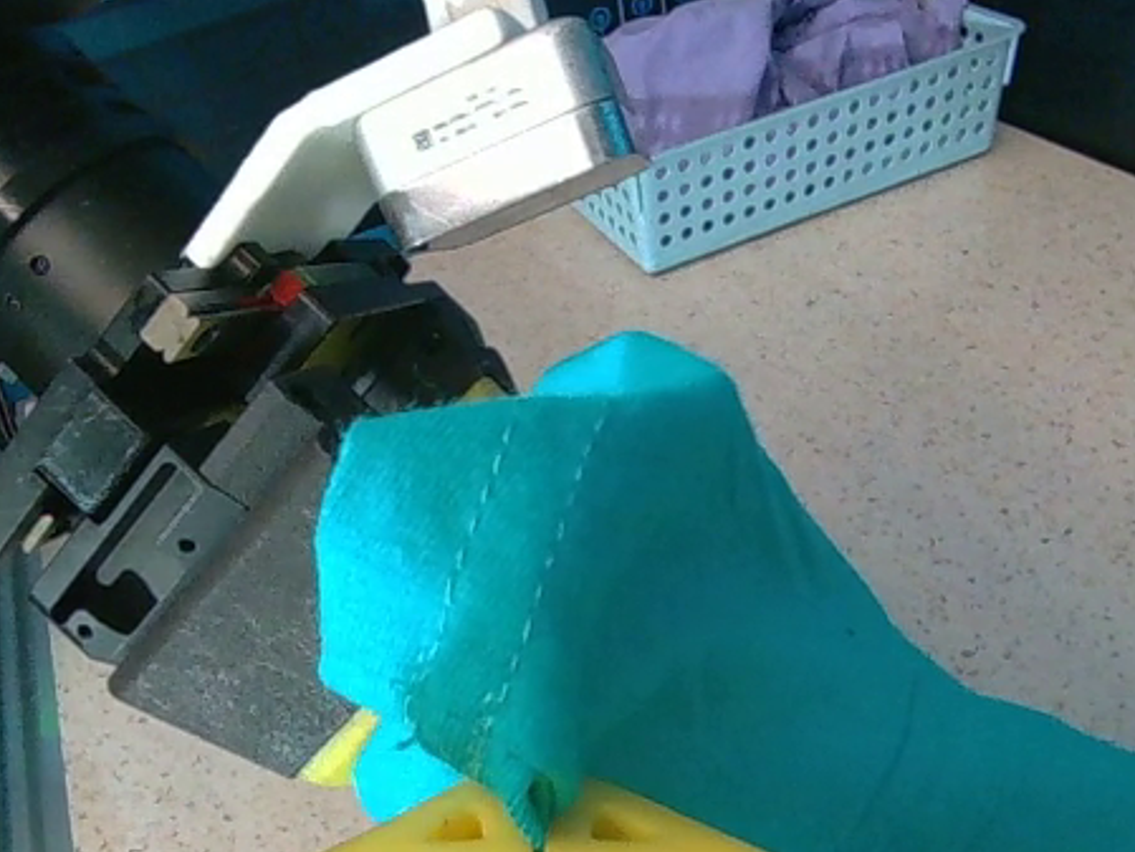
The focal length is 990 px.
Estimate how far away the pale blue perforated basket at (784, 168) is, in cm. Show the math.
Real size ≈ 28.0 cm
Edges: (622, 247), (1013, 62)
Size in the image = √((1013 − 622)² + (247 − 62)²) = 433 px
Distance = focal length × real size / size in the image = 990 × 28.0 / 433 = 64.0 cm
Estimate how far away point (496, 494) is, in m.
0.084
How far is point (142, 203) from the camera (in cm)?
18.4
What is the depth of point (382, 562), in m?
0.084
